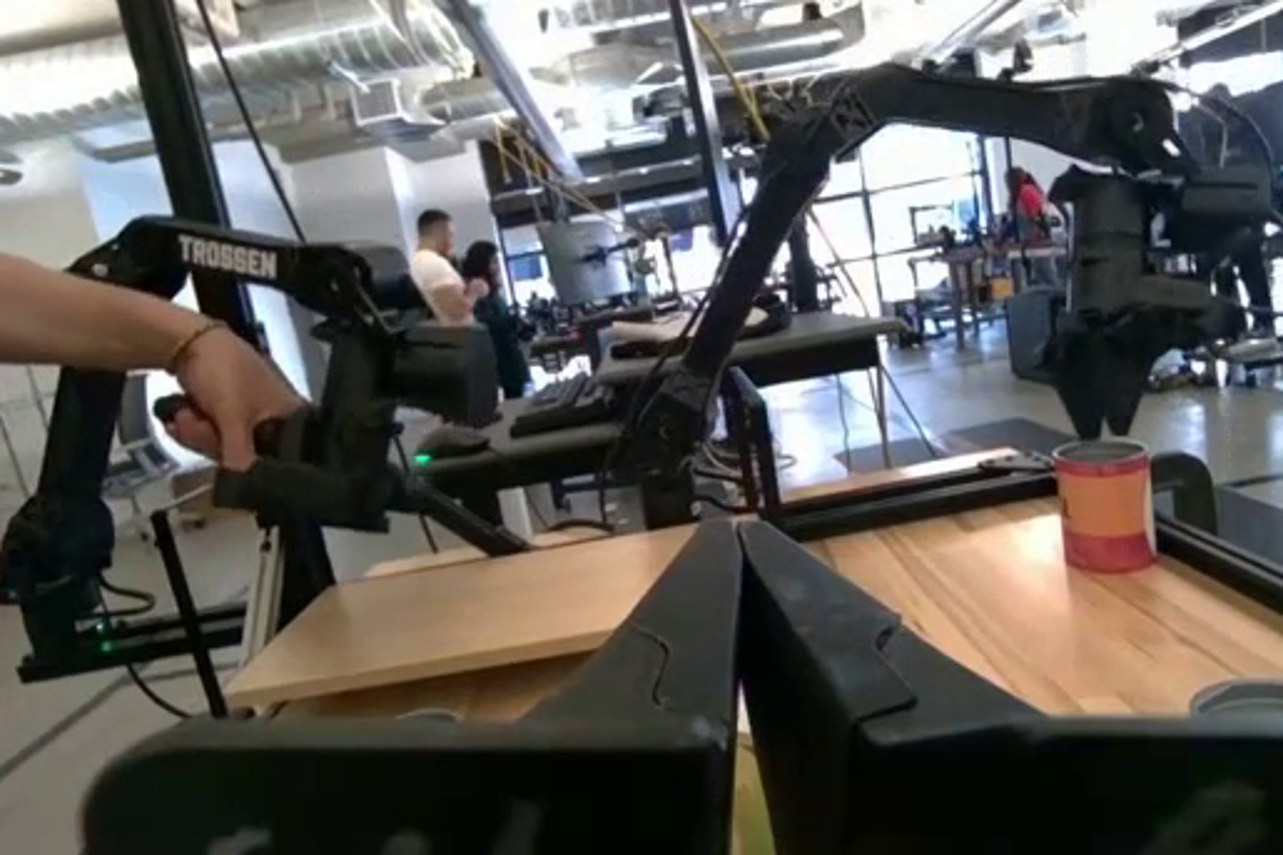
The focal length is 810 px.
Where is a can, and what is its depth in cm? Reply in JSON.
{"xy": [1102, 467], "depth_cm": 58.8}
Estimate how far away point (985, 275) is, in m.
5.141
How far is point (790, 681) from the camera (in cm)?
7.7
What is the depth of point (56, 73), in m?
4.158
